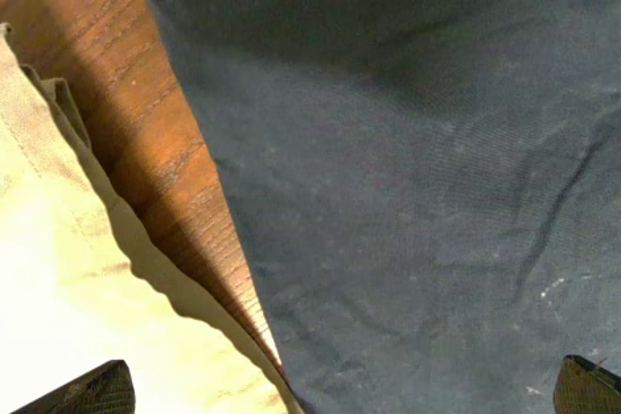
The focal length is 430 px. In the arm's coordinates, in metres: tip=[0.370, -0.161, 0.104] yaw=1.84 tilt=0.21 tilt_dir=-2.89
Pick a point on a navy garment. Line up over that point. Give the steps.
Navy garment: at (490, 156)
Where the gripper would land: (341, 260)
Gap right in the image ≈ 0.058 m
Gap up in the image ≈ 0.049 m
Image right, in the arm's axes = (cos(yaw), sin(yaw)) = (cos(1.84), sin(1.84)) = (-0.266, 0.964)
Image up, in the arm's axes = (-sin(yaw), cos(yaw)) = (-0.964, -0.266)
Move = gap right × image right + gap up × image up = 0.058 × (-0.266, 0.964) + 0.049 × (-0.964, -0.266) = (-0.063, 0.043) m
Target = tip + move = (0.370, -0.161) + (-0.063, 0.043) = (0.307, -0.118) m
Length of the move = √((-0.063)² + 0.043²) = 0.076 m
Lined up before moving (within 0.02 m)? 0.076 ≥ 0.02, so no
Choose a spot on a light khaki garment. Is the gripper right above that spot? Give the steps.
Light khaki garment: at (44, 306)
Where the gripper would land: (341, 260)
Gap right in the image ≈ -0.148 m
Gap up in the image ≈ -0.026 m
Image right, in the arm's axes = (cos(yaw), sin(yaw)) = (cos(1.84), sin(1.84)) = (-0.266, 0.964)
Image up, in the arm's axes = (-sin(yaw), cos(yaw)) = (-0.964, -0.266)
Move = gap right × image right + gap up × image up = -0.148 × (-0.266, 0.964) + (-0.026) × (-0.964, -0.266) = (0.064, -0.136) m
Target = tip + move = (0.370, -0.161) + (0.064, -0.136) = (0.434, -0.297) m
Length of the move = √(0.064² + (-0.136)²) = 0.150 m
Lined up (within 0.02 m)? 0.150 ≥ 0.02, so no
